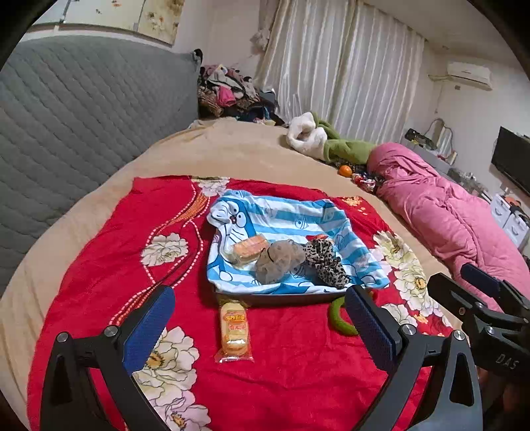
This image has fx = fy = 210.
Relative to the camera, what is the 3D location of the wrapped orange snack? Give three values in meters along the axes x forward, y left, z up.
(0.381, 0.021, -0.041)
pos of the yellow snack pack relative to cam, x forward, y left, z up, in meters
(0.260, 0.038, -0.138)
